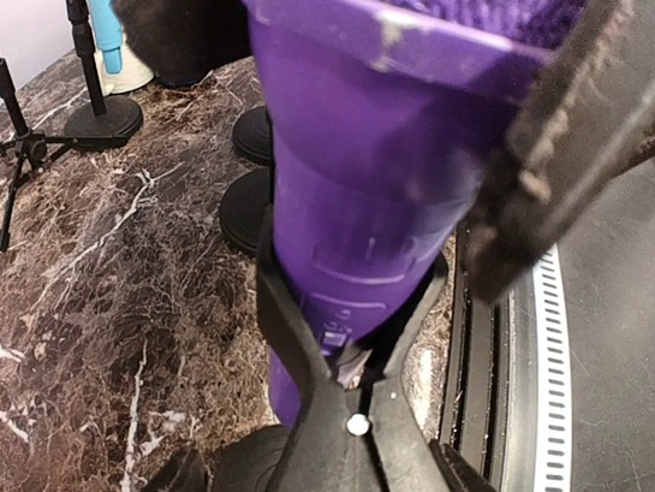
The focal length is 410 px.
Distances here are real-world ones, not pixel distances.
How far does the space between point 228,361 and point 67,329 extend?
14.6 centimetres

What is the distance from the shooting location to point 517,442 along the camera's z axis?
28.4cm

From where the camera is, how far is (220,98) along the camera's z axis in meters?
0.535

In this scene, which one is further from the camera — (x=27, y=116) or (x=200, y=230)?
(x=27, y=116)

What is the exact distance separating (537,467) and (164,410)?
0.973 feet

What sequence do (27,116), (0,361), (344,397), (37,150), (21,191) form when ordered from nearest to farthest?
(344,397) < (0,361) < (37,150) < (21,191) < (27,116)

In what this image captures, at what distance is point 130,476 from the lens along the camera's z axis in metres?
0.236

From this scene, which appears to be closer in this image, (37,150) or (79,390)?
(79,390)

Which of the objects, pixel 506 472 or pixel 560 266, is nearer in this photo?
pixel 506 472

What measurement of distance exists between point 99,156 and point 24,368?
0.270 metres

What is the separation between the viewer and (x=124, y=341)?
0.988 ft

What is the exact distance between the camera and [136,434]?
25.7 centimetres

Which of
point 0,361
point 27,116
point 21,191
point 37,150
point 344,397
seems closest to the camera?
point 344,397

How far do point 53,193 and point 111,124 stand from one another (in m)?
0.115

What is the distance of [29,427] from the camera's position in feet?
0.786

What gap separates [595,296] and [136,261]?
18.73 inches

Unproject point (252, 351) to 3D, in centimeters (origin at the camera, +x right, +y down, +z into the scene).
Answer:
(-5.8, 8.3, 31.3)

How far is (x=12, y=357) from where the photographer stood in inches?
10.64

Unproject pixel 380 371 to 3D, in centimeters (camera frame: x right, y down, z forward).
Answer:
(1.2, 2.9, 9.3)

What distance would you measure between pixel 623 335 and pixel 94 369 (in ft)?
1.678

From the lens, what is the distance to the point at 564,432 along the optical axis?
0.290 m

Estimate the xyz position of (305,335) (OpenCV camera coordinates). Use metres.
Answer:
(-0.005, 0.020, 0.092)

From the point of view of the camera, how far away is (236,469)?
24.9 cm
